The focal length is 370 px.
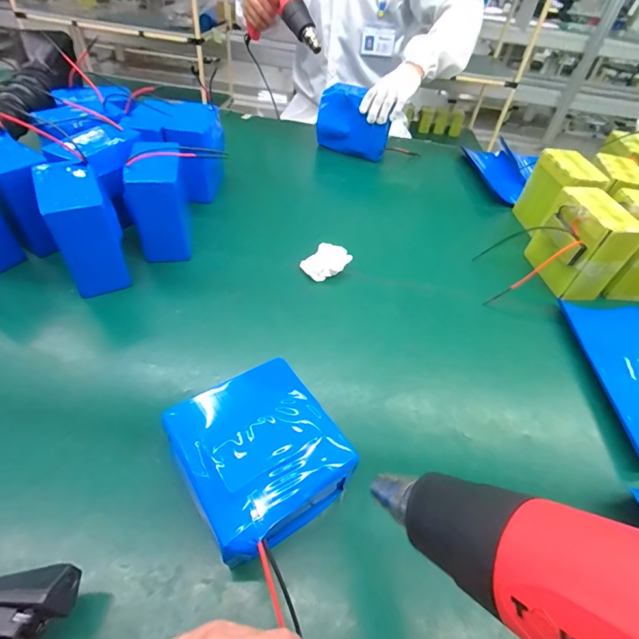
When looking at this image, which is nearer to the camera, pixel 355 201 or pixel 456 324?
pixel 456 324

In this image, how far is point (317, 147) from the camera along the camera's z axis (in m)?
1.009

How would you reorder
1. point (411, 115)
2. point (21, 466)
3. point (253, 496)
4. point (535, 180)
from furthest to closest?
1. point (411, 115)
2. point (535, 180)
3. point (21, 466)
4. point (253, 496)

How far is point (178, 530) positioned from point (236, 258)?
0.431 meters

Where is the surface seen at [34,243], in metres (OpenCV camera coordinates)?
(-0.459, -0.122, 0.607)

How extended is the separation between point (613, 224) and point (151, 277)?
72.9 cm

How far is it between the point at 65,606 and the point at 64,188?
0.478 metres

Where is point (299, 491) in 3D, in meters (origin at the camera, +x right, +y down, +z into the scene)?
(-0.017, 0.152, 0.329)

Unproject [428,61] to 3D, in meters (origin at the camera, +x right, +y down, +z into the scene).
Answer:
(0.255, -0.606, 0.887)

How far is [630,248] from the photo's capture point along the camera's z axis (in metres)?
0.586

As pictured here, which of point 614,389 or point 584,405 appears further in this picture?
point 614,389

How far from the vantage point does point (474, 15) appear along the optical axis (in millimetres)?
892

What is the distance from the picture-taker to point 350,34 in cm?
106.2

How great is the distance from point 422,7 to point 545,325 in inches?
34.99

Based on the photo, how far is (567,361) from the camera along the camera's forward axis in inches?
22.06

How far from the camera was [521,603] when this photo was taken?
167mm

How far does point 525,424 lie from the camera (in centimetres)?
47.3

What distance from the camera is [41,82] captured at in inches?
34.02

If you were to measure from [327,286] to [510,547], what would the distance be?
495mm

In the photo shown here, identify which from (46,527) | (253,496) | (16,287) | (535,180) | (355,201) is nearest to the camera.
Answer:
(253,496)

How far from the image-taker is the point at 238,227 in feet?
2.409

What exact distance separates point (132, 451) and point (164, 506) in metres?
0.073

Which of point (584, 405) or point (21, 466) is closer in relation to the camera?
point (21, 466)
